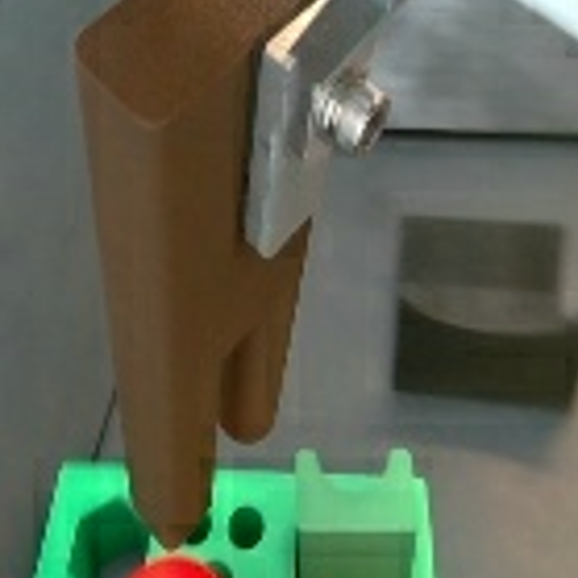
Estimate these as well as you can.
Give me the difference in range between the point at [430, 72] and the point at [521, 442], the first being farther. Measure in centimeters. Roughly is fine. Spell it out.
Seventeen centimetres.
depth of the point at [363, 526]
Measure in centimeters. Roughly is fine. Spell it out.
Thirty-three centimetres.
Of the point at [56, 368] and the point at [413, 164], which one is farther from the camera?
The point at [413, 164].
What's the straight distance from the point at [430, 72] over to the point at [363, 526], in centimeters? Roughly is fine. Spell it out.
Forty centimetres.
